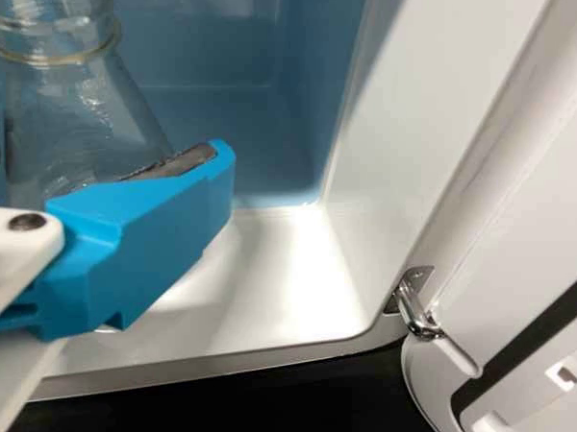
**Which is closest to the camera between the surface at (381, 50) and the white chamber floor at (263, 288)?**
the surface at (381, 50)

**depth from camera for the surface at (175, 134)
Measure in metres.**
0.274 metres

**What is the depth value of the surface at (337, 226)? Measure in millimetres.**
221 millimetres

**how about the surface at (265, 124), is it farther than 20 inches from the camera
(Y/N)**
N

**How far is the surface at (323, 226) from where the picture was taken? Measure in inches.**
9.2 inches

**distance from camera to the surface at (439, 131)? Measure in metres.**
0.130 metres

